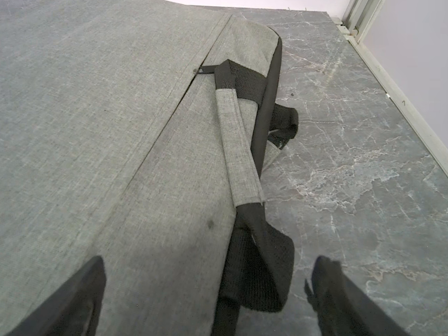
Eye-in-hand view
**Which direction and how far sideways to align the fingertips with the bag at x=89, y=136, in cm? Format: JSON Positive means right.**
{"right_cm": -7.7}

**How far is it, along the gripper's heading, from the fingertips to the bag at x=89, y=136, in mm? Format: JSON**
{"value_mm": 78}

